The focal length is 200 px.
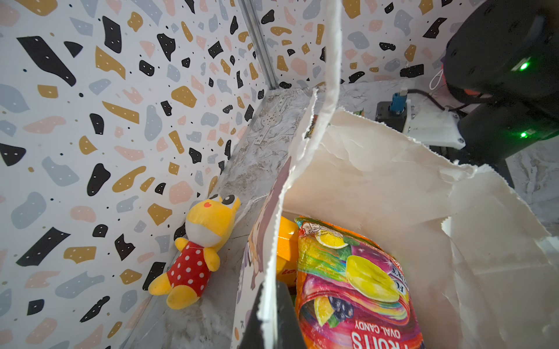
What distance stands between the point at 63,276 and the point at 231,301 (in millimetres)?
263

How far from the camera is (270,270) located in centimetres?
7.6

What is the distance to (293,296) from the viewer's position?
0.501 feet

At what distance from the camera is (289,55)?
0.65 metres

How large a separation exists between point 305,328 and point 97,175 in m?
0.39

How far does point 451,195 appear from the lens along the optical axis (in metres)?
0.16

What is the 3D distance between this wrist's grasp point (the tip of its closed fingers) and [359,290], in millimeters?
92

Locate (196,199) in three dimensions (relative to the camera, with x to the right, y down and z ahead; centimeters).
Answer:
(-20.5, 3.8, 50.8)

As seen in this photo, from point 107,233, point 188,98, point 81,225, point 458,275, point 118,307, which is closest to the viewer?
point 458,275

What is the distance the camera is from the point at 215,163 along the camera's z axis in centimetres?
55.1

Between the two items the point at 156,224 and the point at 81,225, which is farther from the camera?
the point at 156,224

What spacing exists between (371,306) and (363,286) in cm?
1.3

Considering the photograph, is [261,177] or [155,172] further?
[261,177]

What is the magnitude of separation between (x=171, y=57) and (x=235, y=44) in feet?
0.74

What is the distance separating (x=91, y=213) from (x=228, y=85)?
425 millimetres

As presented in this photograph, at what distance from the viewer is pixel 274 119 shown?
0.59m

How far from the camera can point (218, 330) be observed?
13.10 inches

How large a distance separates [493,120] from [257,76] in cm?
62.3

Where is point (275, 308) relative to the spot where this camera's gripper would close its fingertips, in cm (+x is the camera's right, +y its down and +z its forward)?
(0.1, -0.9, -2.3)

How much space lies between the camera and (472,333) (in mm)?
156

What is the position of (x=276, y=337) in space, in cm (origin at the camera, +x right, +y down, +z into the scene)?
(0.0, 4.5, 6.1)

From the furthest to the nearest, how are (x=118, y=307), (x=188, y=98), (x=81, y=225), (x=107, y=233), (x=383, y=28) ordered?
1. (x=383, y=28)
2. (x=188, y=98)
3. (x=118, y=307)
4. (x=107, y=233)
5. (x=81, y=225)

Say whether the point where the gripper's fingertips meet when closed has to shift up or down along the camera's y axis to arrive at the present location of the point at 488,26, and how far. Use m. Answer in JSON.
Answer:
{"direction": "up", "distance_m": 0.158}

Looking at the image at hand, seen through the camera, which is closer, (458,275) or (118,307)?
(458,275)

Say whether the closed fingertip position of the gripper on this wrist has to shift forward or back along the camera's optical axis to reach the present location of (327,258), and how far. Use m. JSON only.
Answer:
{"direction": "forward", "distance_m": 0.068}

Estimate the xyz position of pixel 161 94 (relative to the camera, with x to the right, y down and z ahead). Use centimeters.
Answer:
(-23.4, -17.2, 40.0)

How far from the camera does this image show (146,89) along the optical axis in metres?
0.37
